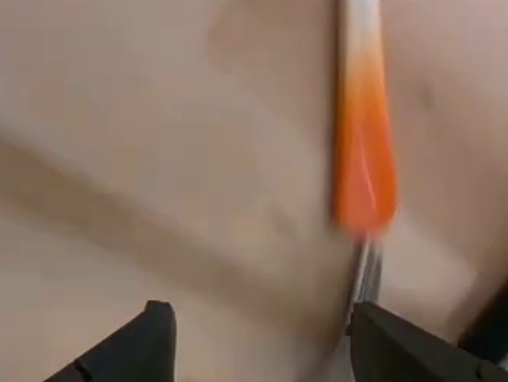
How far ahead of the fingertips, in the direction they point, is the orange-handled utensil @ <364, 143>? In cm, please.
5.4

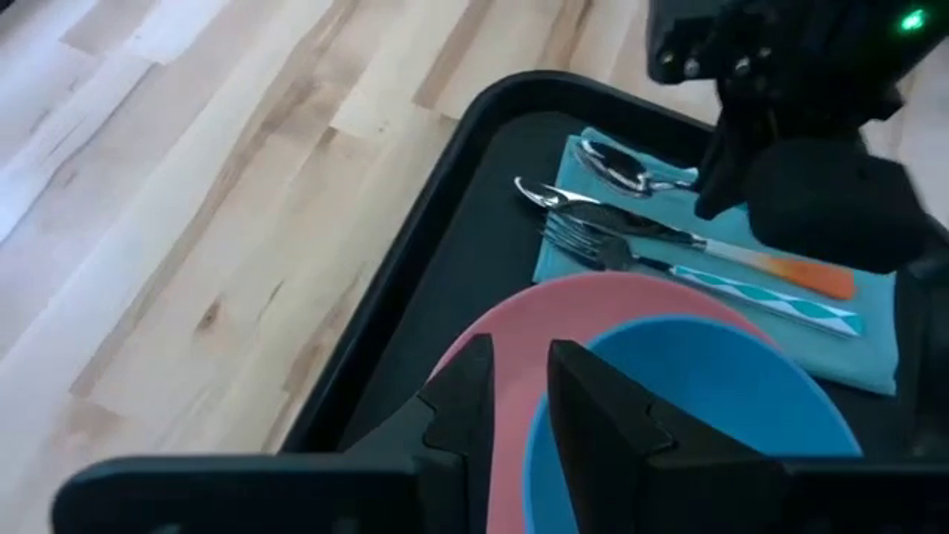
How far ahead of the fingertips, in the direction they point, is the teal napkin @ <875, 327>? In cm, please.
18.0

